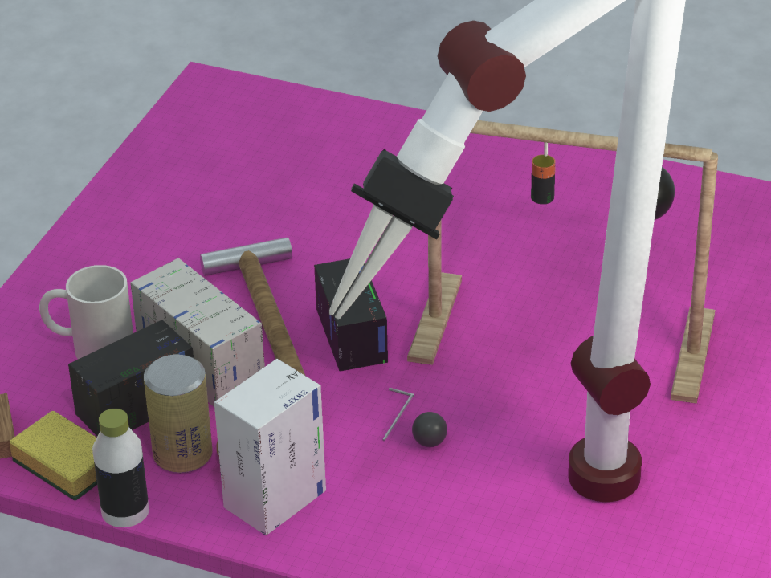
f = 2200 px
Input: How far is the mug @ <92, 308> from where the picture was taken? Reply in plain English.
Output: The mug @ <92, 308> has a depth from the camera of 2.50 metres.
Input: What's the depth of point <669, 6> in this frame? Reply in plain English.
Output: The camera depth at point <669, 6> is 2.00 metres.
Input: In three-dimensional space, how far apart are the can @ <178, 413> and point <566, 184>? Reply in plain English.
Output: The direct distance between the can @ <178, 413> and point <566, 184> works out to 0.70 metres.
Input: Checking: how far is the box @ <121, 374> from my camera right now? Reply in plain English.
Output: In this image, the depth of the box @ <121, 374> is roughly 2.43 metres.
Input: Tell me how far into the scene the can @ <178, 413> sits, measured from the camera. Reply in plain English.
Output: The distance from the camera to the can @ <178, 413> is 2.35 metres.
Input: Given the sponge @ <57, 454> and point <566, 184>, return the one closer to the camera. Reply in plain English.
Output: Between point <566, 184> and the sponge @ <57, 454>, the nearer to the camera turns out to be the sponge @ <57, 454>.
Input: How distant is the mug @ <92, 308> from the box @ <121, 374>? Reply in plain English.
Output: distance from the box @ <121, 374> to the mug @ <92, 308> is roughly 0.11 metres
